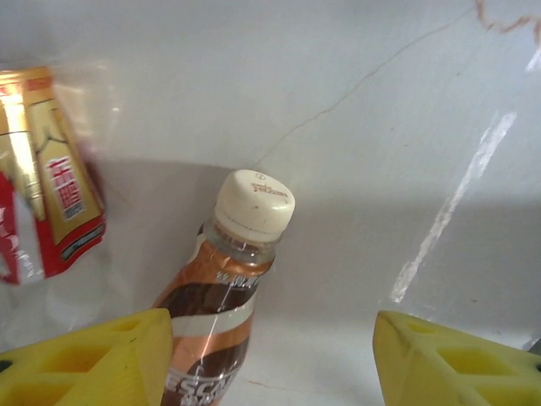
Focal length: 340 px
How far from the camera would you say point (496, 203) is? (Unit: cm) about 13.8 centimetres
From where this photo was taken, how far away is the brown bottle at (220, 283)? (Unit: cm) about 14.5 centimetres
Determine whether point (269, 114) is positioned at a distance of less than 33 centimetres from the camera. yep
the depth at the snack bag at (44, 196)? (Unit: cm) about 14.6 centimetres
Report the depth value at point (185, 99). (Unit: cm) about 15.3 centimetres
Depth to point (24, 75), please. (Unit: cm) about 13.6 centimetres
Tell me the distance from the camera to point (407, 185). (Unit: cm) about 14.4 centimetres
How far is the brown bottle at (220, 283) from the snack bag at (44, 196)? (Unit: cm) about 8.5 centimetres
